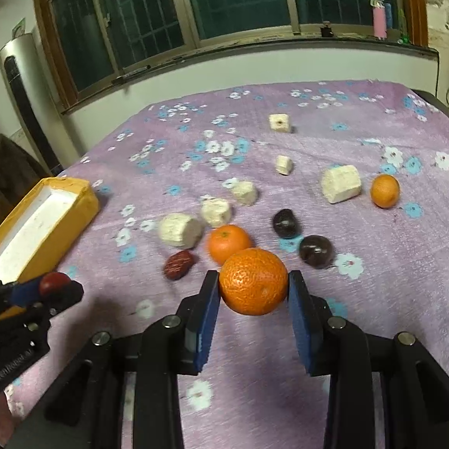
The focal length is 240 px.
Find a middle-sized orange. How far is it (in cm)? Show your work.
Pixel: (229, 243)
Edge pixels: (208, 252), (245, 230)
Size in pixels = √((245 - 208)² + (252 - 230)²) = 43 px
Actual size ≈ 3.3 cm
Depth = focal length × actual size / size in pixels = 240 × 3.3 / 43 = 18.4 cm
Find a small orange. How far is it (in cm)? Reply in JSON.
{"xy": [384, 191], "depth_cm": 18.4}
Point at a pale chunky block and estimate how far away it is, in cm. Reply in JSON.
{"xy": [341, 184], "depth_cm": 20.1}
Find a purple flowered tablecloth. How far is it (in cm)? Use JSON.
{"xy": [429, 272], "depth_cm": 14.1}
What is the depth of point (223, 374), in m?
0.124
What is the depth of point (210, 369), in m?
0.128
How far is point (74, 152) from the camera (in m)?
1.491
